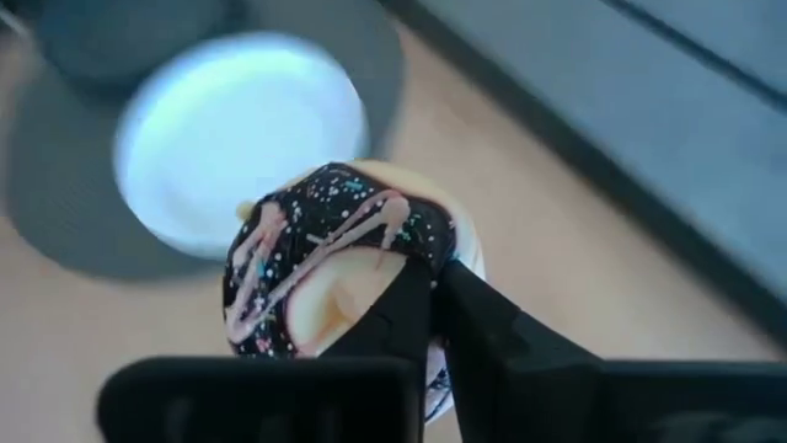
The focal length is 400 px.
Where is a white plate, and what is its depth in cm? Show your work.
Location: (244, 115)
Edges: (131, 208), (332, 59)
Apparent size = √((332 − 131)² + (208 − 59)²) = 250 px
Real size ≈ 20.2 cm
Depth = focal length × real size / apparent size = 400 × 20.2 / 250 = 32.3 cm
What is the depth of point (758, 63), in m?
0.365
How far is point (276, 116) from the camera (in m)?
0.347
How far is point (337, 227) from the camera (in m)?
0.110
